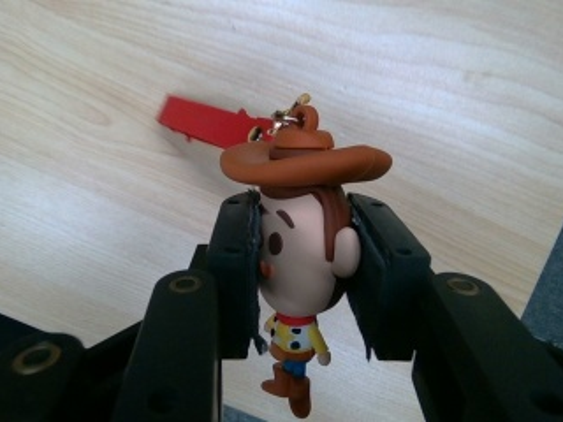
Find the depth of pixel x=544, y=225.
236 millimeters

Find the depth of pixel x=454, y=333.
62 millimeters

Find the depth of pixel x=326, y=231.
91 millimeters

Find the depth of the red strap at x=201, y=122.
211 millimeters

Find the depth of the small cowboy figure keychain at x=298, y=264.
91 millimeters

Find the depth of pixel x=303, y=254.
91 millimeters

